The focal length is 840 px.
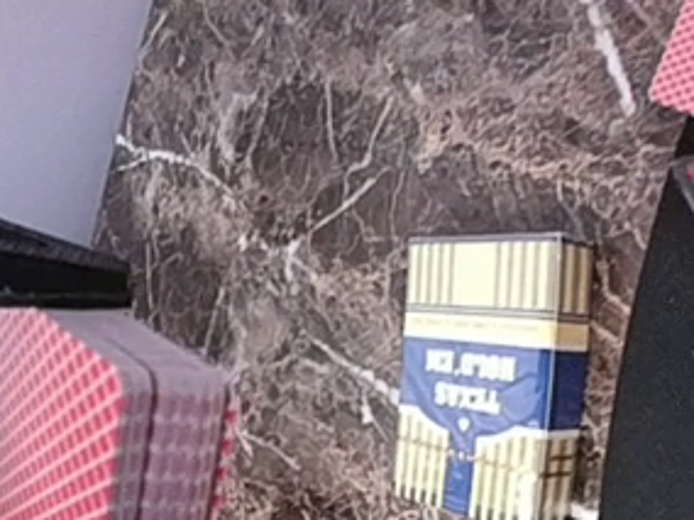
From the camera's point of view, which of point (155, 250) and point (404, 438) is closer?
point (404, 438)

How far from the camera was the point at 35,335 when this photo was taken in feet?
0.403

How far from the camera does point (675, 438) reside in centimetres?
22.5

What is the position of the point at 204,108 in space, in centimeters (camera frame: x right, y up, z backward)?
(-7.8, 8.5, -45.8)

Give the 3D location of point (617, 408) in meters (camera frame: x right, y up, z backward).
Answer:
(0.082, -0.042, -0.242)

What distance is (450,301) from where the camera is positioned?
0.910ft

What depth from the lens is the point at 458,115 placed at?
30.9 cm

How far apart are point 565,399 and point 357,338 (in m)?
0.114

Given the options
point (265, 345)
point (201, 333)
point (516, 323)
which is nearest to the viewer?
point (516, 323)

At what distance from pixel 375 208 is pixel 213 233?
0.422 ft

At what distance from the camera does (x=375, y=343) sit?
33.5 cm

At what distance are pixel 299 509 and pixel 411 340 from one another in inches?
4.56

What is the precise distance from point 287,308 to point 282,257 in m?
0.024

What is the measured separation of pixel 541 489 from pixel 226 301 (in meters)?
0.223

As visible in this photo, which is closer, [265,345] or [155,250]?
[265,345]

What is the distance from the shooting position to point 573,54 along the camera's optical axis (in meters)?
0.269

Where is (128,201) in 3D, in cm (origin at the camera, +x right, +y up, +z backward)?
(-14.0, 3.9, -52.8)

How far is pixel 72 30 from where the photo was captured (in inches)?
21.39

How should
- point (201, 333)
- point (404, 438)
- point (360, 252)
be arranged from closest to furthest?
point (404, 438) → point (360, 252) → point (201, 333)

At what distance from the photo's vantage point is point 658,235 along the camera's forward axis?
237 mm

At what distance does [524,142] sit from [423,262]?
5.4 centimetres

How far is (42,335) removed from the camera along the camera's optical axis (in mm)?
120

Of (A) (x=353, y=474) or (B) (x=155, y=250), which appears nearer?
(A) (x=353, y=474)
